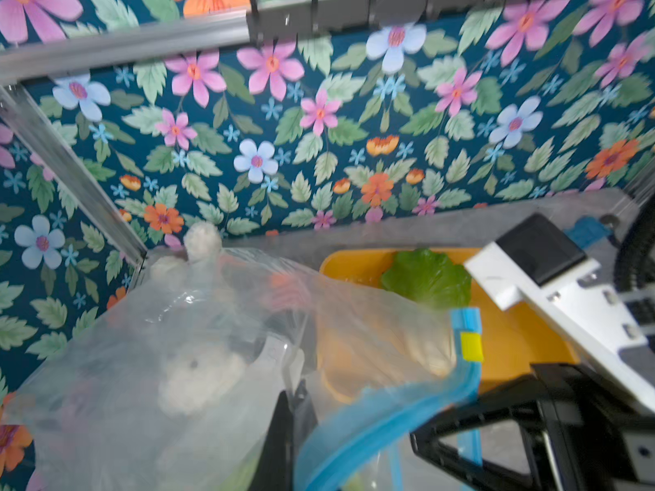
The spot at x=583, y=370 is less than 10 inches from camera, true? Yes or no?
Yes.
Tell me how far into the scene the spot at x=612, y=157 sits, measured from the camera. No need to be exact.
26 inches, roughly.
In the actual world, the spot at x=375, y=29 is how far from the spot at x=612, y=157? No need to be exact.
About 23 inches.
Tell me: the spot at x=375, y=29 or the spot at x=578, y=130, which is nearer the camera?
The nearer one is the spot at x=375, y=29.
From the camera, how far is the spot at x=296, y=195? No need to be exact.
Roughly 24 inches.
For the log: distance between the spot at x=117, y=53 and the spot at x=74, y=194? No need to be exact.
Roughly 11 inches.
Depth-wise, which is further back, the spot at x=117, y=53 or the spot at x=74, y=194?
The spot at x=74, y=194, by depth.
What is the Euclidean distance between the spot at x=296, y=195 and the spot at x=578, y=130? No need to be exact.
Straight line: 22 inches.
